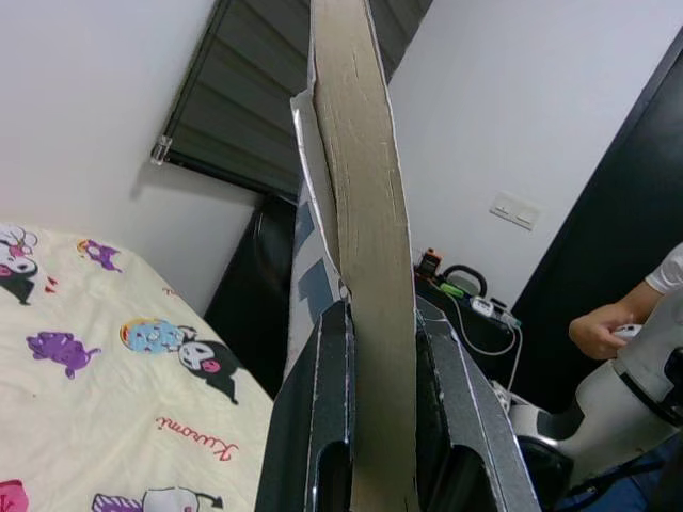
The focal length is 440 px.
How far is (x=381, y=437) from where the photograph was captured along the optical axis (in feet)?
0.268

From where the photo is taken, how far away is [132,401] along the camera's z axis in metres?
0.731

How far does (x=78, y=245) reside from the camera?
3.507ft

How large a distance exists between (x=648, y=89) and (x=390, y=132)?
1.755 meters

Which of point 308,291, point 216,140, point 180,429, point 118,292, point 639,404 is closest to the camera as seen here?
point 308,291

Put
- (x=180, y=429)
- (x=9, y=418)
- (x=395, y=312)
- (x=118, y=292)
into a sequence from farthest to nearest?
(x=118, y=292) → (x=180, y=429) → (x=9, y=418) → (x=395, y=312)

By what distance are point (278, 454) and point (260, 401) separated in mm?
912

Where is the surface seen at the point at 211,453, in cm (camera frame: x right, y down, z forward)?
(-22.1, 33.8, 71.9)

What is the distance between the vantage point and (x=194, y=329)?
103.7cm

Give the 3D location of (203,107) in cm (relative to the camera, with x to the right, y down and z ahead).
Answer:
(-38.4, -39.8, 118.0)

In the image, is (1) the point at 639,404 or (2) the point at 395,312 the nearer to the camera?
(2) the point at 395,312

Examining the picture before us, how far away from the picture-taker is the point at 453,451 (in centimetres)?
6.5

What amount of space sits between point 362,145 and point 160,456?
711 millimetres

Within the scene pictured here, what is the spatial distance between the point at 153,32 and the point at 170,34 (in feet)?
0.146

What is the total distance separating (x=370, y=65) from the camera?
0.101 metres

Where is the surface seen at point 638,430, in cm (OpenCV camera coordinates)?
(22.2, 13.4, 32.2)

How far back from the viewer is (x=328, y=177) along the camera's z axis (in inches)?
4.23

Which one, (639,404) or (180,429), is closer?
(639,404)

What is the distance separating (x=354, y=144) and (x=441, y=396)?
0.059 m

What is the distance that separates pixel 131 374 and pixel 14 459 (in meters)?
0.257

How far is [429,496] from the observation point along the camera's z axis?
0.070m

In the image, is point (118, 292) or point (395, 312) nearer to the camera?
point (395, 312)

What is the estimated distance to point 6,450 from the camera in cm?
54.1
